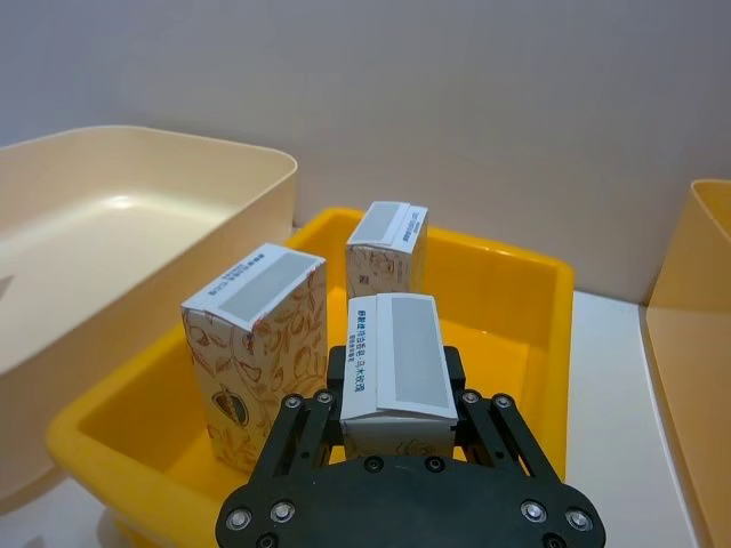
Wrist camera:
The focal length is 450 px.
Find the depth of pixel x=152, y=257.
A: 39.7 centimetres B: 18.9 centimetres
Answer: A
Checking: how far is pixel x=578, y=470 from my camera right now?
A: 24.7 centimetres B: 40.7 centimetres C: 67.1 centimetres
Answer: A
distance from camera to pixel x=631, y=293?
A: 58.9 centimetres B: 39.1 centimetres
Answer: B
Give me the direct distance from pixel x=593, y=353 to pixel x=688, y=137.
A: 9.2 centimetres B: 31.4 centimetres C: 17.0 centimetres
Answer: C
Estimate the camera's range to pixel x=593, y=353.
A: 33.2 centimetres B: 9.4 centimetres C: 17.7 centimetres
Answer: A
For this image, determine the depth of pixel x=275, y=322.
A: 18.3 centimetres B: 29.8 centimetres
Answer: A
